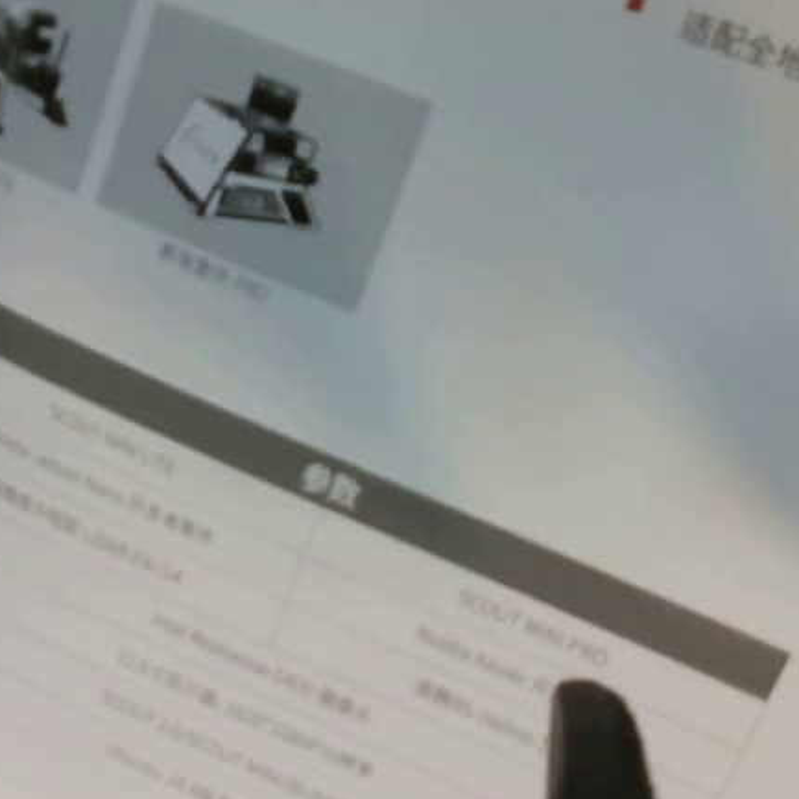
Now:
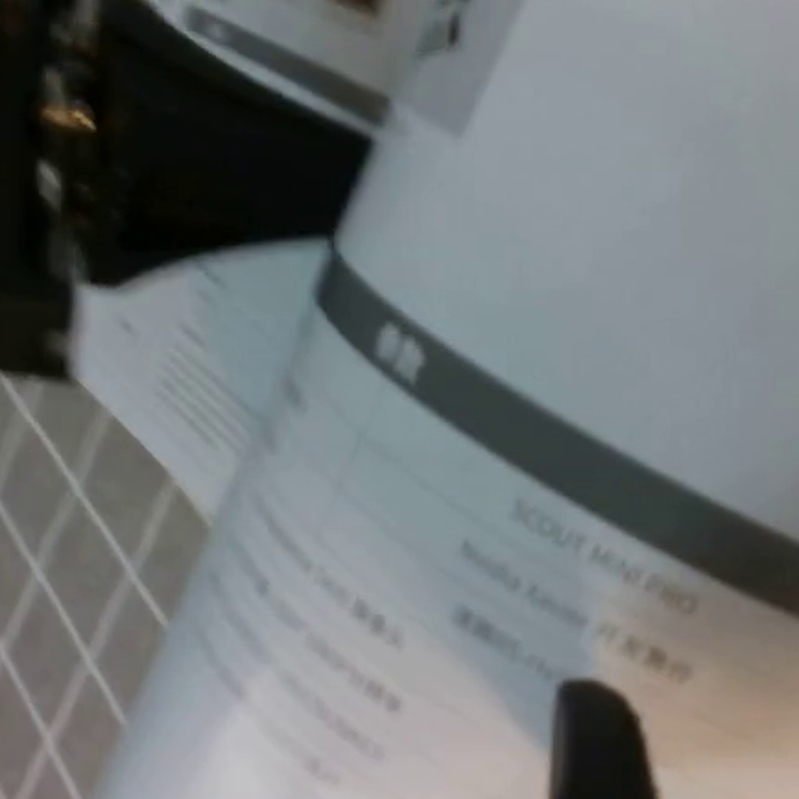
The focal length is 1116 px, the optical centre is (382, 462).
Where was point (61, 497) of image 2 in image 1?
out of view
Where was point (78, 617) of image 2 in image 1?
out of view
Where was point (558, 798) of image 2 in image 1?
on the gripper
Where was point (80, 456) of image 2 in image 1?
out of view
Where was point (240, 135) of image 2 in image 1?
out of view
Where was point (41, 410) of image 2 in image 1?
out of view
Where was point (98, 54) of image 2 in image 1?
out of view
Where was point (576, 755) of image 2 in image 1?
on the gripper
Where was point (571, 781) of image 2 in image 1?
on the gripper
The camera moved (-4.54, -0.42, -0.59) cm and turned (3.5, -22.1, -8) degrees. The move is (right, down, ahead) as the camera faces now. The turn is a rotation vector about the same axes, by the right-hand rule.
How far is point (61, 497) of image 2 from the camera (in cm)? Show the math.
Match in image 1: out of view, so can't triangulate
Depth ≈ 43.0 cm
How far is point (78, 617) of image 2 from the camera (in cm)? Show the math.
Match in image 1: out of view, so can't triangulate
Depth ≈ 40.9 cm
